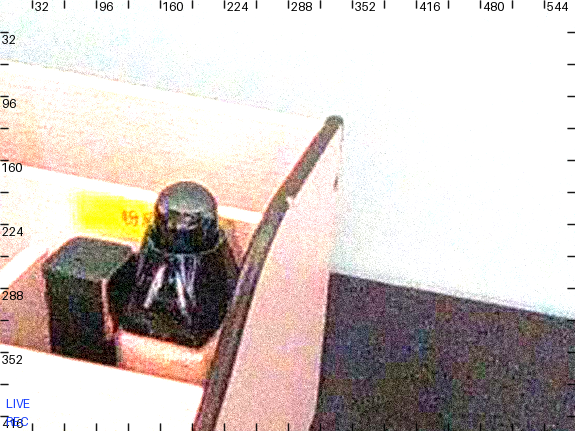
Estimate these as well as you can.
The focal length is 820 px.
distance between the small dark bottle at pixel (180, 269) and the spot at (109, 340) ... 1.3in.
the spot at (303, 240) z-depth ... 10.6in.
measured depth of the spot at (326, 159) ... 10.9in.
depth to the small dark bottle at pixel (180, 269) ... 8.8in.
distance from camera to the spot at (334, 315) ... 16.8in.
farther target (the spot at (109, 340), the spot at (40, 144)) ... The spot at (40, 144).
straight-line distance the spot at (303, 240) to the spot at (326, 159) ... 1.1in.
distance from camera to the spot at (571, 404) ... 14.6in.
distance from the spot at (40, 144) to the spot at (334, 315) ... 6.7in.
